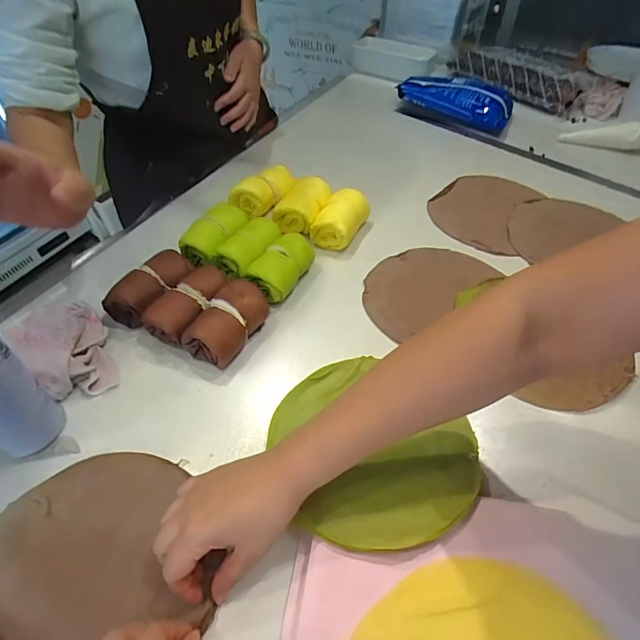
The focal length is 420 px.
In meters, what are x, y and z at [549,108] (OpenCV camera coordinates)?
(0.508, -0.468, 0.935)

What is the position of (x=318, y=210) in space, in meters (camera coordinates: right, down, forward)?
(-0.003, -0.170, 0.658)

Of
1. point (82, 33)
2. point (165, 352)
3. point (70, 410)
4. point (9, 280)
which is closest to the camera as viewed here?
point (70, 410)

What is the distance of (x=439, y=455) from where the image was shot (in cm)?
42.2

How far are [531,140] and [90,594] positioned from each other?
101.8 cm

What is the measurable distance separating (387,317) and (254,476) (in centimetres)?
29.0

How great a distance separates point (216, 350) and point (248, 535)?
0.211 m

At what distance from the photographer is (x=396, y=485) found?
389 millimetres

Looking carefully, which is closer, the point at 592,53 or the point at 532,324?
the point at 532,324

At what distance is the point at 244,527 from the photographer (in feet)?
1.061

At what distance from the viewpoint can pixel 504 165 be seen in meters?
0.836

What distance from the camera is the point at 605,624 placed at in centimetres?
32.7

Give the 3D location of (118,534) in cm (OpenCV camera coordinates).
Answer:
(-18.6, 19.8, 39.1)

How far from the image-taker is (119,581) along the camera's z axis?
366mm

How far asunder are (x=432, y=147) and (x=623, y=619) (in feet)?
2.683

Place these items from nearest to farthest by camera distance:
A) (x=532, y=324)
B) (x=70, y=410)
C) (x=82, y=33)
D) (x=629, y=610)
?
(x=532, y=324) → (x=629, y=610) → (x=70, y=410) → (x=82, y=33)

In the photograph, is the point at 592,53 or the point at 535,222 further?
the point at 592,53

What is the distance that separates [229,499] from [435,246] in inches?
18.78

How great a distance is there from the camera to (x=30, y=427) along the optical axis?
1.365ft

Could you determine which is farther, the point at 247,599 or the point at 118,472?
the point at 118,472

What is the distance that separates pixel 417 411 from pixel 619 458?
10.61 inches

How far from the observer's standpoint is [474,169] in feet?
2.826

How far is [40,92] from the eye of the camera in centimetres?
56.6
